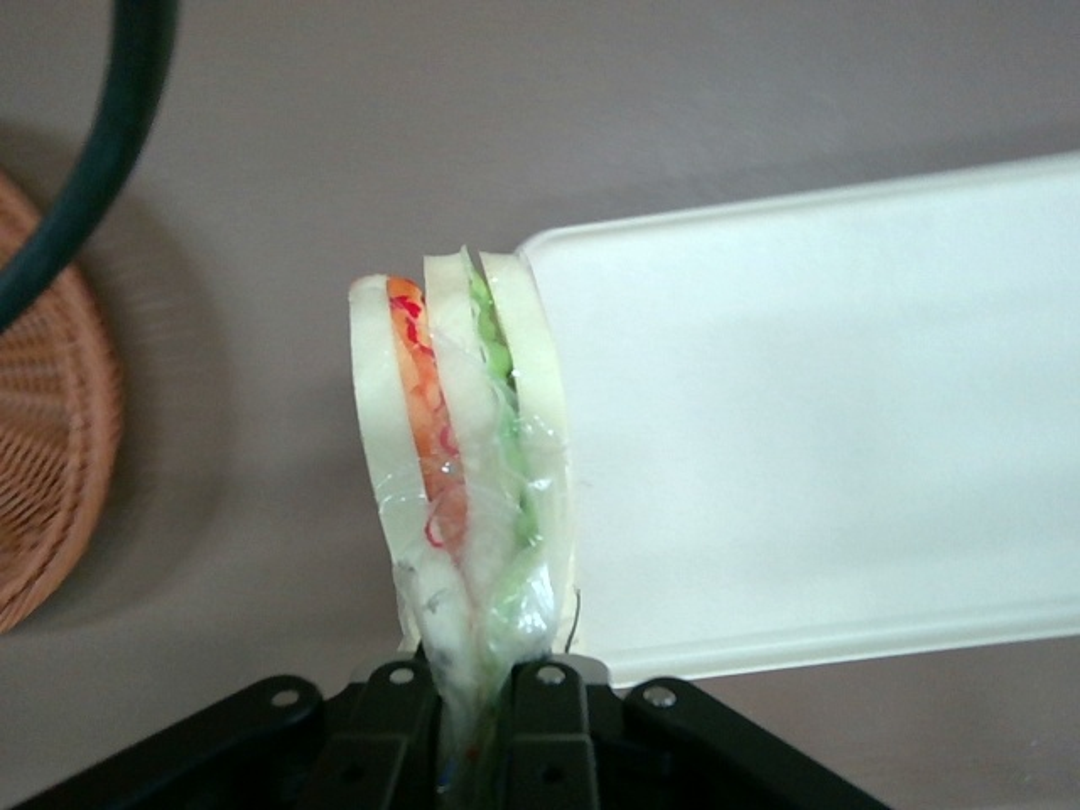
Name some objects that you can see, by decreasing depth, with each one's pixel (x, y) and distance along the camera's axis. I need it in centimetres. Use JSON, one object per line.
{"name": "white rectangular tray", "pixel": [841, 424], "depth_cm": 36.6}
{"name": "brown wicker basket", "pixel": [61, 399], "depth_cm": 35.6}

